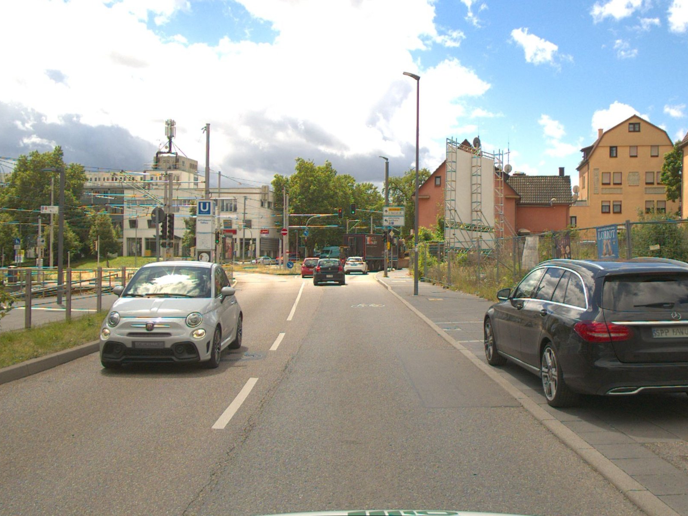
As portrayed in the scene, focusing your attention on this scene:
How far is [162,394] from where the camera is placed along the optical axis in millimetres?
8073

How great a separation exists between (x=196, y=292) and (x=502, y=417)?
290 inches

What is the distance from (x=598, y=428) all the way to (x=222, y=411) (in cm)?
371

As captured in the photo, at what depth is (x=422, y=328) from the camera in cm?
1544

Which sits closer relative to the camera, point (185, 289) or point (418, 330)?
point (185, 289)

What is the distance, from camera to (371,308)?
875 inches

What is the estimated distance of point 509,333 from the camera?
350 inches

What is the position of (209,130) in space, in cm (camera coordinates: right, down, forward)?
(-922, -828, 4783)

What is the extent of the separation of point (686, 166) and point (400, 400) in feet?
222

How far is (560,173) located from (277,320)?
180 feet

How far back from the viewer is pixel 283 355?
38.4 feet

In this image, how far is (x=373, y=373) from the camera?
375 inches

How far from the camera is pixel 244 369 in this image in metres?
10.1

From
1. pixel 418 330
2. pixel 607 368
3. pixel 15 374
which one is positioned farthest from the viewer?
pixel 418 330

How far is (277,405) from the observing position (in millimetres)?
7639

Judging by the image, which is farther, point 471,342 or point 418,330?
point 418,330

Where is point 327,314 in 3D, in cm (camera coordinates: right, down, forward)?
(-47, 157, 2006)

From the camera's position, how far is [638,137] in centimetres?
7873

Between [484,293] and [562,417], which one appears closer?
[562,417]

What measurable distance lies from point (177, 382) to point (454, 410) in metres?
3.76

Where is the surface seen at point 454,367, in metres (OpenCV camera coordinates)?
(1.58, 1.49, 9.89)

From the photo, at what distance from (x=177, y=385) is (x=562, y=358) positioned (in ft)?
15.7

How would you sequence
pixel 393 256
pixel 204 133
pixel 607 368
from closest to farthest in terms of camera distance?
pixel 607 368 < pixel 204 133 < pixel 393 256
